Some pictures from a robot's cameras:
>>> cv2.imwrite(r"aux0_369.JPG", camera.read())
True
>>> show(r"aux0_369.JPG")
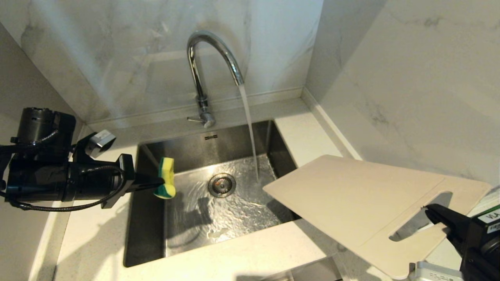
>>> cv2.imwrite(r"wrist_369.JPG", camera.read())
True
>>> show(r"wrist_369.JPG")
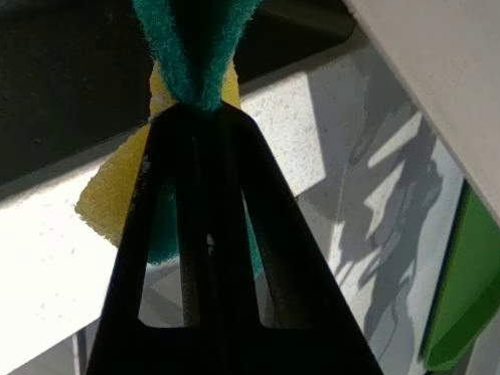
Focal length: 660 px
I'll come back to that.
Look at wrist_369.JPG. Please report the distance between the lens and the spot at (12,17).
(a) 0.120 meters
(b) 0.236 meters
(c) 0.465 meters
(c) 0.465 meters
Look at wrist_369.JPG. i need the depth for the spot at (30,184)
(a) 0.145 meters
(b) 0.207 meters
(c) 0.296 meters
(c) 0.296 meters
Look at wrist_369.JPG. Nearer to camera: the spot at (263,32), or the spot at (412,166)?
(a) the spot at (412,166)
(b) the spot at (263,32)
(b) the spot at (263,32)
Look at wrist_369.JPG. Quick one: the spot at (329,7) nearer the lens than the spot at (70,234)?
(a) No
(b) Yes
(a) No
